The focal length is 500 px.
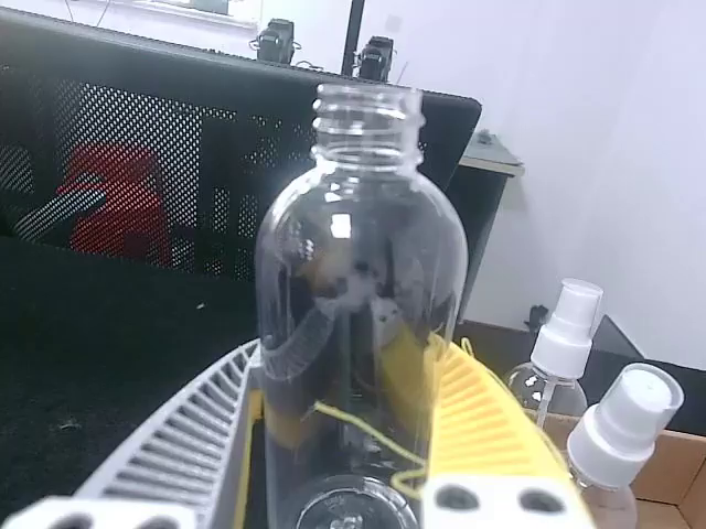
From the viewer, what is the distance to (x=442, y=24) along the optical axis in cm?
146.8

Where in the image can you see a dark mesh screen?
[122, 165]

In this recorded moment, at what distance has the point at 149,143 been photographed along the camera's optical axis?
0.402 meters

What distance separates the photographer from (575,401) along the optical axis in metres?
0.217

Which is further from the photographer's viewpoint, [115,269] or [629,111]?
[629,111]

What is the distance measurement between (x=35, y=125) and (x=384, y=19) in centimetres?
129.8

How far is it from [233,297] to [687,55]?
124.2 centimetres

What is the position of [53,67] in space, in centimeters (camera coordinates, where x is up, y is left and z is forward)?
(13.8, 20.8, 36.5)

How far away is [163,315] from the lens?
0.399 m

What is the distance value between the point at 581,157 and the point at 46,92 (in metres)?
1.452

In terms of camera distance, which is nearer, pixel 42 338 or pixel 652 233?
pixel 42 338

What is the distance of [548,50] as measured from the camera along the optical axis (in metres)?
1.438

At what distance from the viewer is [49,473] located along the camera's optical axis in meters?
0.252

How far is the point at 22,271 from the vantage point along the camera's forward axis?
422 mm

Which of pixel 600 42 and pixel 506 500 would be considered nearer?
pixel 506 500

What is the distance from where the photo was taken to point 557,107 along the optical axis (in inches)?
58.22

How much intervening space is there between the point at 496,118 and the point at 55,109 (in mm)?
1402

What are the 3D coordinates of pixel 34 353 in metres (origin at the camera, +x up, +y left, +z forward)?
(-0.063, 0.202, 0.332)
